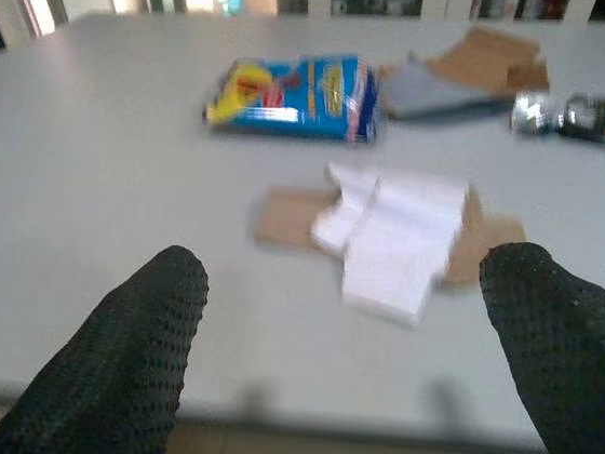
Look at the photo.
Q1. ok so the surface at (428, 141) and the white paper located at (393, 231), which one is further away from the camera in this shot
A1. The surface at (428, 141)

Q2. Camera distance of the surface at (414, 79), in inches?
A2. ~13.7 inches

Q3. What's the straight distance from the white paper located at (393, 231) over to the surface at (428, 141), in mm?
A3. ~146 millimeters

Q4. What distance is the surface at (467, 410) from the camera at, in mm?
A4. ~181 millimeters

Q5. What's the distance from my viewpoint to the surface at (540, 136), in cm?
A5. ~37.5 centimeters

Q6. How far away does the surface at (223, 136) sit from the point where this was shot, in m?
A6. ~0.377 meters

